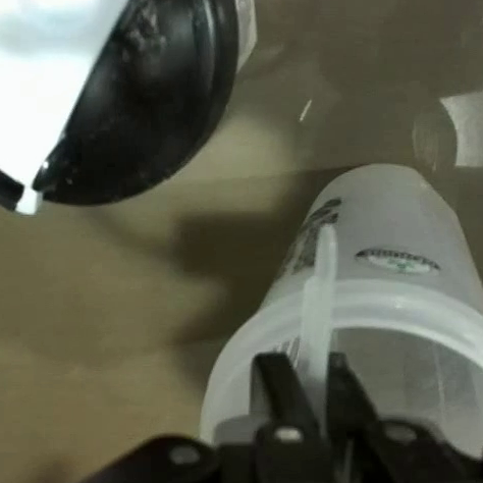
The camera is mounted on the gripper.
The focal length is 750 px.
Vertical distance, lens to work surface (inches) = 13.9
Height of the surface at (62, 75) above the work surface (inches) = 6.6
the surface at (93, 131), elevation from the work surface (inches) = 6.1
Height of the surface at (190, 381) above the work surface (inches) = 0.0
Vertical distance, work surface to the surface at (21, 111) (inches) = 6.6
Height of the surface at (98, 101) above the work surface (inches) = 6.2
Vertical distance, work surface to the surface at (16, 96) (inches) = 6.6
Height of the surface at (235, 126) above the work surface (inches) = 0.0
